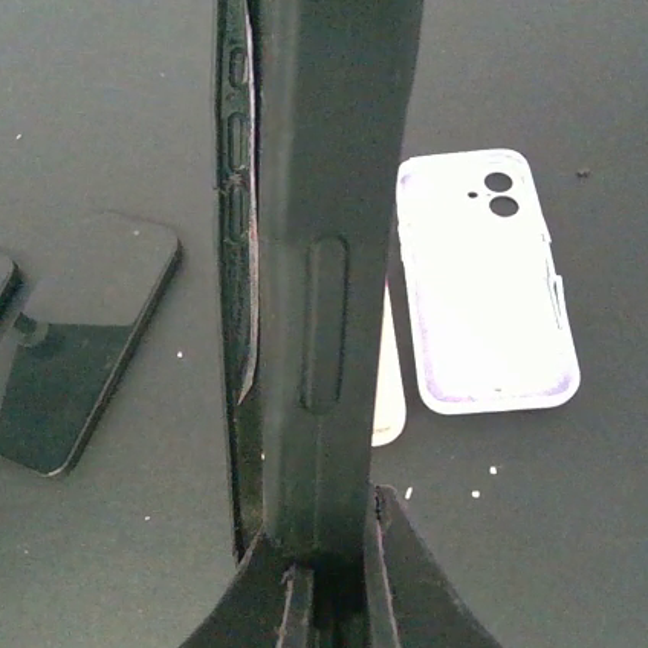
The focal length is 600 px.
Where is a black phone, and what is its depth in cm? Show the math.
Pixel: (34, 407)
Opposite edges: (6, 457), (131, 219)
Size in pixels = sqrt((131 - 6)^2 + (457 - 219)^2) = 269 px
Real size ≈ 14.7 cm
Distance = focal length * real size / size in pixels = 600 * 14.7 / 269 = 32.8 cm
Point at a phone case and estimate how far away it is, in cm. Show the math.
Pixel: (492, 333)
Opposite edges: (408, 292), (555, 273)
Size in pixels = sqrt((555 - 408)^2 + (292 - 273)^2) = 148 px
Real size ≈ 7.7 cm
Distance = focal length * real size / size in pixels = 600 * 7.7 / 148 = 31.2 cm
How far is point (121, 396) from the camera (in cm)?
30.9
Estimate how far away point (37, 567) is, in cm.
27.5
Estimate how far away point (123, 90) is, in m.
0.41
